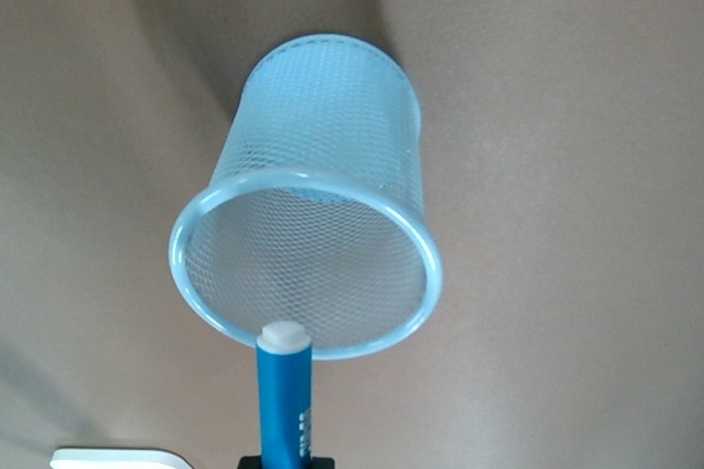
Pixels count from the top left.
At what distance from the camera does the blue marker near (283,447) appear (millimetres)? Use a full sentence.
Relative to the camera, the blue marker near (283,447) sits at a depth of 139 millimetres.
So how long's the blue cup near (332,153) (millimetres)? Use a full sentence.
The true length of the blue cup near (332,153), not its pixel size, is 121 millimetres.
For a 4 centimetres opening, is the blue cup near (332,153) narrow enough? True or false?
False
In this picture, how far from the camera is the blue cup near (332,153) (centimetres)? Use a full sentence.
The camera is separated from the blue cup near (332,153) by 13.8 centimetres.
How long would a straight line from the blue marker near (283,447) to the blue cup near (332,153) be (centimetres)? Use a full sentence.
The segment joining the blue marker near (283,447) and the blue cup near (332,153) has a length of 8.3 centimetres.
